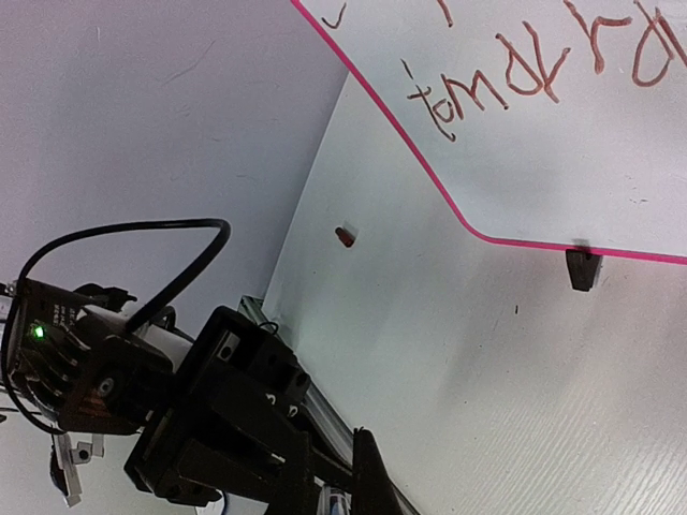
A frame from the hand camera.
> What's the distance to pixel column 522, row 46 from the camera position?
13.2 centimetres
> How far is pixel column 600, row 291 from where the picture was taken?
20.6 centimetres
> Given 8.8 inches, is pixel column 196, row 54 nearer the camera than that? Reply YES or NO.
NO
